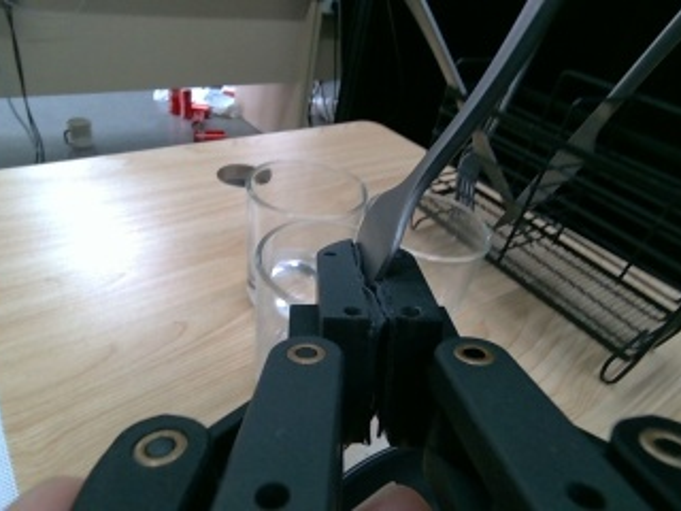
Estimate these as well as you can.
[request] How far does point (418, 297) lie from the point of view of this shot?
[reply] I'd say 3.5in.
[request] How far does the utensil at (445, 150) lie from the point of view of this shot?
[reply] I'd say 3.6in.
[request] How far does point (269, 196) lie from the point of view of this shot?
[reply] I'd say 11.4in.
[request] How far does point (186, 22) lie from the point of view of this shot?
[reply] I'd say 58.3in.
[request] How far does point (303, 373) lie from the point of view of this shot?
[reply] I'd say 2.7in.
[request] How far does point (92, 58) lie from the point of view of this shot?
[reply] I'd say 53.7in.
